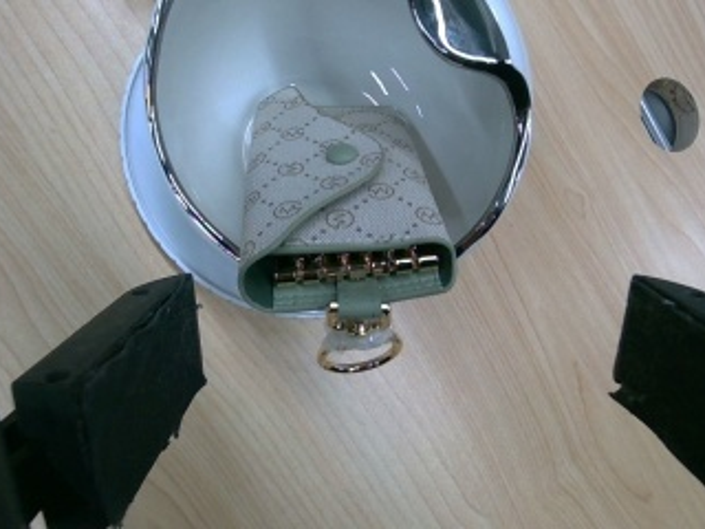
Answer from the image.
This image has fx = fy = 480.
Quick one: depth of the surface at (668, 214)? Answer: That's 0.299 meters.
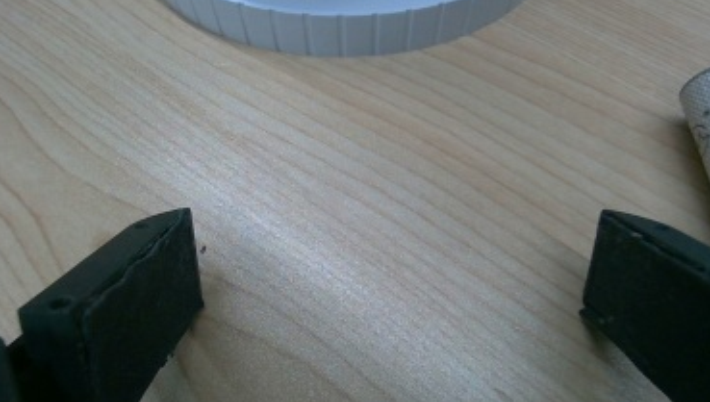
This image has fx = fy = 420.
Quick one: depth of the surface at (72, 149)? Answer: That's 0.116 meters.
